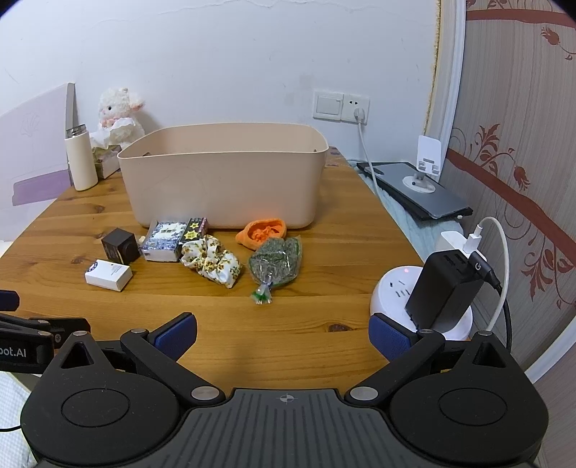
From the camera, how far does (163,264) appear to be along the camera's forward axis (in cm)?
31.3

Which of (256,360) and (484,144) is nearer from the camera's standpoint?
(256,360)

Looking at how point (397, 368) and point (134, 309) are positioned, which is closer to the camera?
point (397, 368)

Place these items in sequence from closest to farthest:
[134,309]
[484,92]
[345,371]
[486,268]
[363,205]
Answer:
[486,268] < [345,371] < [134,309] < [363,205] < [484,92]

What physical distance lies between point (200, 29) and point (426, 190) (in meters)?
0.788

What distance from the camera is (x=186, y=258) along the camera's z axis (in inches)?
11.71

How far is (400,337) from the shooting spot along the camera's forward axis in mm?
100

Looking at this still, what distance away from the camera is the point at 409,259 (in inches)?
13.72

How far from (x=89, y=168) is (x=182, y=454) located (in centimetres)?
67.6

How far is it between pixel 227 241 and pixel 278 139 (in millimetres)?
240

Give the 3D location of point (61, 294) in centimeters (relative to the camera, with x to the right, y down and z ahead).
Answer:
(-28.9, 5.3, 25.0)

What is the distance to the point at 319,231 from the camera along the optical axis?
0.389 metres

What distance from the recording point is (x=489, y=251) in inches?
23.68

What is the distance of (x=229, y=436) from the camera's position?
43mm

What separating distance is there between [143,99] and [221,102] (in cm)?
25.2

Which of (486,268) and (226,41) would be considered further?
(226,41)

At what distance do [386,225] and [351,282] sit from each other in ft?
0.535

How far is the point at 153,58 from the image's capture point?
0.564m

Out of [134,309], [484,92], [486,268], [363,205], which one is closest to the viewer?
[486,268]

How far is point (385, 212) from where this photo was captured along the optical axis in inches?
17.96

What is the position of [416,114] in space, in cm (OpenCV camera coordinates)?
(43.3, -46.5, 74.1)

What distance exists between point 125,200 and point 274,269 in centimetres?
36.3

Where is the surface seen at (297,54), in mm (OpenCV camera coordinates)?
(27, -565, 617)
